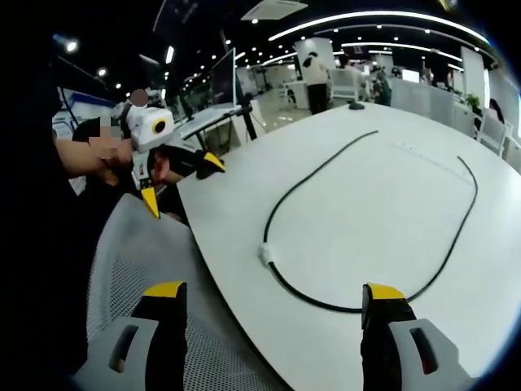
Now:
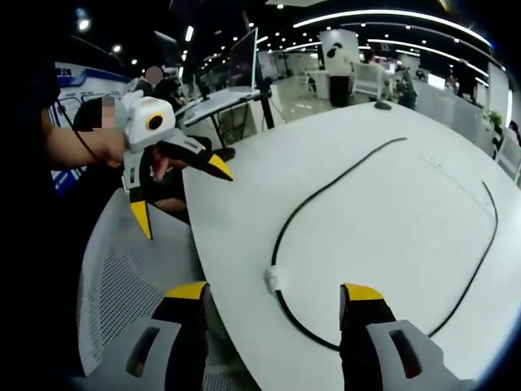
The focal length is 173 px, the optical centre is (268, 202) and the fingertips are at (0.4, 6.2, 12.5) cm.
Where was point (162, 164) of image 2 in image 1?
[163, 166]
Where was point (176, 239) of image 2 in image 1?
[179, 240]
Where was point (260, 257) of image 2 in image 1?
[252, 238]
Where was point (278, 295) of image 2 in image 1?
[272, 266]
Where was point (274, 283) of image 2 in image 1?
[267, 256]
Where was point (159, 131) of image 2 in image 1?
[162, 134]
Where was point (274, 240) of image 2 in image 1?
[264, 223]
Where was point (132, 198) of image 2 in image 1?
[142, 187]
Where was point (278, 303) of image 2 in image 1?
[272, 273]
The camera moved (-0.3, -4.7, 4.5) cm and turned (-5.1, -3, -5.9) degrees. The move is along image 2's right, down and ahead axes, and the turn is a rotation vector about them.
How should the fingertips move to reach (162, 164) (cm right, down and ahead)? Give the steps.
Same point in image 1: (163, 166)
Lens distortion: too large to triangulate
Depth ≈ 24.0 cm
Right of the camera ≈ -17.4 cm
Down from the camera ≈ -6.2 cm
Offset = (right, down, depth) - fingertips = (-17.4, -6.2, 24.0) - (0.4, 6.2, 12.5) = (-17.8, -12.4, 11.5) cm
Would closing now pinch that exact spot? no
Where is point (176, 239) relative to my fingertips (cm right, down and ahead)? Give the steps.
Same point in image 1: (179, 240)
Lens distortion: too large to triangulate
Depth ≈ 27.1 cm
Right of the camera ≈ -16.4 cm
Down from the camera ≈ 6.7 cm
Offset = (right, down, depth) - fingertips = (-16.4, 6.7, 27.1) - (0.4, 6.2, 12.5) = (-16.8, 0.5, 14.6) cm
Would closing now pinch that exact spot? no
